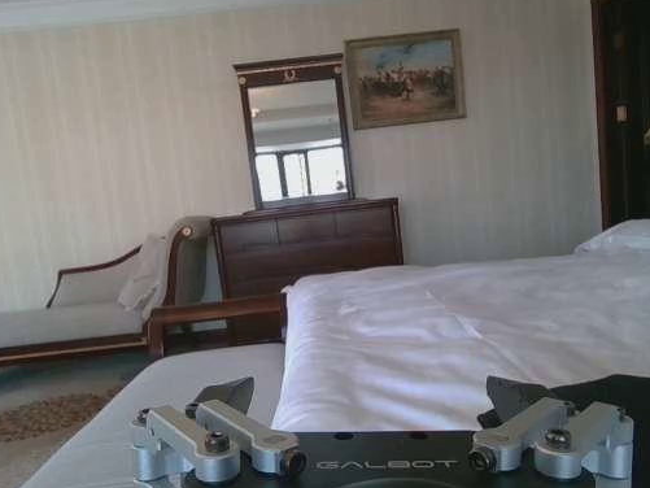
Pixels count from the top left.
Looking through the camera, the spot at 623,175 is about 3.53 m away.
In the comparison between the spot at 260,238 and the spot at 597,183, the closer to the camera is the spot at 260,238.
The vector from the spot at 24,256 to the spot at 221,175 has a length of 1.50 m.
